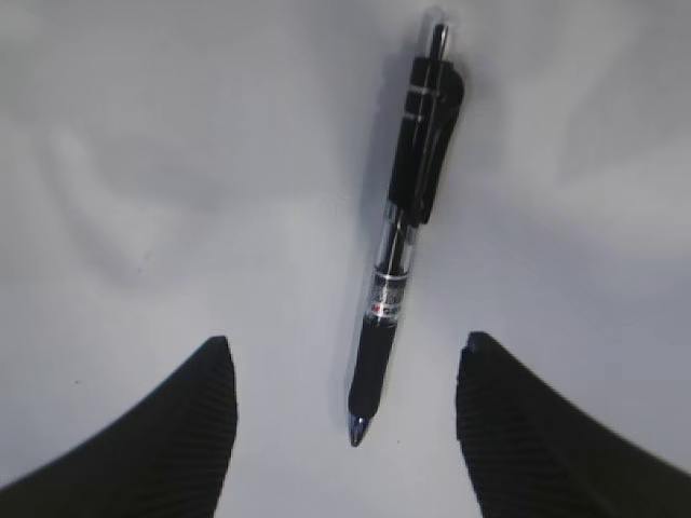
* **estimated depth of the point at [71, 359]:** 22 centimeters
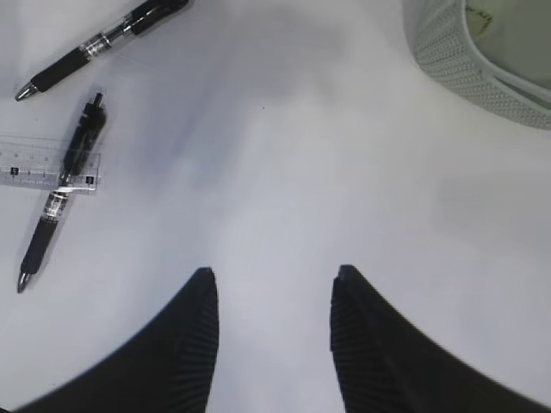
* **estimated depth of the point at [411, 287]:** 33 centimeters
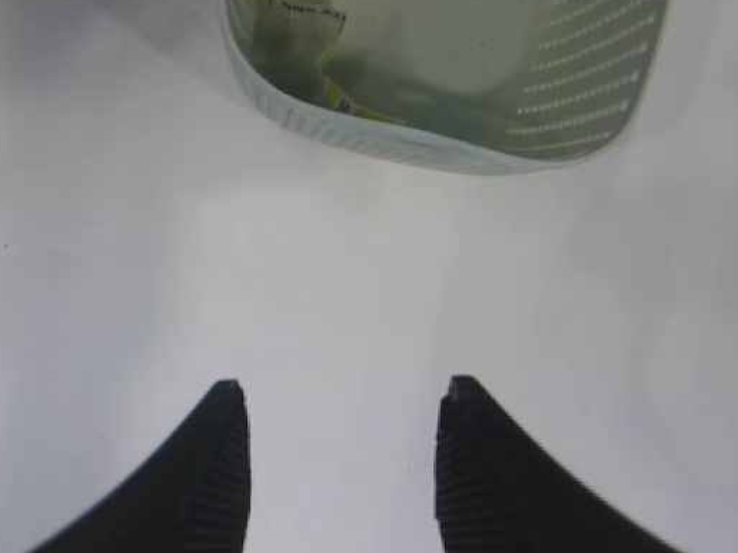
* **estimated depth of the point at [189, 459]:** 9 centimeters
